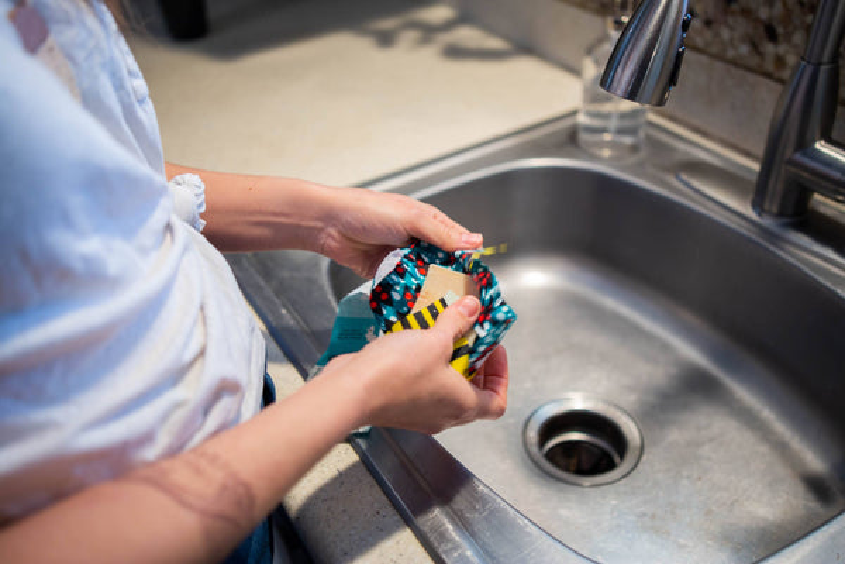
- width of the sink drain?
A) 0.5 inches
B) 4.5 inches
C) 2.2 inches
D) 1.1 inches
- B
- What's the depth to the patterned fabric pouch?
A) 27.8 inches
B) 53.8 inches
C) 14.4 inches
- A
